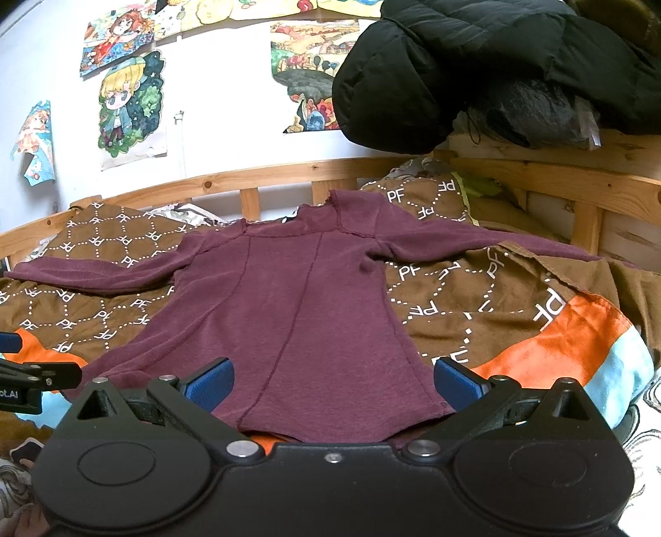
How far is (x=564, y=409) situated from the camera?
0.07 meters

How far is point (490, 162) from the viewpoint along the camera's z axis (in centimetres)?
55.1

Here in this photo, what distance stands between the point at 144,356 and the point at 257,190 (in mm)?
562

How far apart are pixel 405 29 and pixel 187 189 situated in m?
0.64

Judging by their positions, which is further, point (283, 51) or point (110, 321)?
point (283, 51)

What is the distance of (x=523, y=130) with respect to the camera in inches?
14.06

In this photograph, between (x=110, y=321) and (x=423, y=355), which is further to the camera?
(x=110, y=321)

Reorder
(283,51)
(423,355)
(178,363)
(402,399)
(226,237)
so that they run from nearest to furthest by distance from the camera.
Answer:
(402,399), (423,355), (178,363), (226,237), (283,51)

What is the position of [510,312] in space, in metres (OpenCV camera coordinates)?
(0.148, 0.022, 0.229)

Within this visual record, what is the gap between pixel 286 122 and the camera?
2.446ft

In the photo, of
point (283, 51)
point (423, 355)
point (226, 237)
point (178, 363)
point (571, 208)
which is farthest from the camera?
point (283, 51)

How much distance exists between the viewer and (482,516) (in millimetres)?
35

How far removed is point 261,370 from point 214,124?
0.73 metres

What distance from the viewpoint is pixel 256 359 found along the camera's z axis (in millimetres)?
296

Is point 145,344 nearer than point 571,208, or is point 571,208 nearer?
point 145,344

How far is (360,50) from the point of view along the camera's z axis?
0.45 meters

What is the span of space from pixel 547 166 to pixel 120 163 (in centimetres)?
105.3

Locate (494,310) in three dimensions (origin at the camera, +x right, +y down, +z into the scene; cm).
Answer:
(14.6, 2.2, 25.5)

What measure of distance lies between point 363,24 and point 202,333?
89.6 cm

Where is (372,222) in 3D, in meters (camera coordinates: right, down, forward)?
(0.065, -0.110, 0.526)

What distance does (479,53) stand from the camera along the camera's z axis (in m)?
0.30

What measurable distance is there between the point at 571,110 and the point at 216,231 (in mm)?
653

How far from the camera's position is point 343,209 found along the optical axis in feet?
1.88
